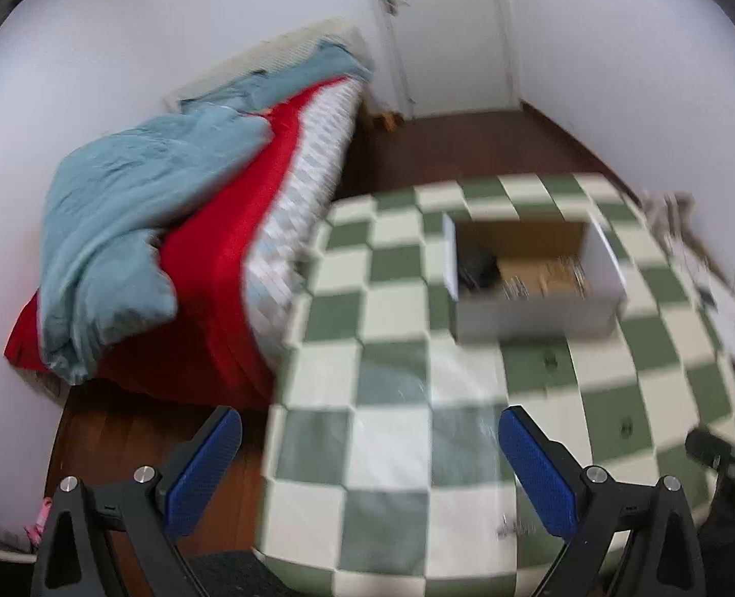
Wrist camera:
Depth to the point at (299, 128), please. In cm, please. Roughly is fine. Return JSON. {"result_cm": 88}
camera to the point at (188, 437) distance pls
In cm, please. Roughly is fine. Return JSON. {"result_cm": 79}
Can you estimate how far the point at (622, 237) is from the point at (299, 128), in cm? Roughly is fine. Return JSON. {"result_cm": 92}
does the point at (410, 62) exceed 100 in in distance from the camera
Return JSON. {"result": false}
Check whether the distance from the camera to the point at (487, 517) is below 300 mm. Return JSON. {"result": true}
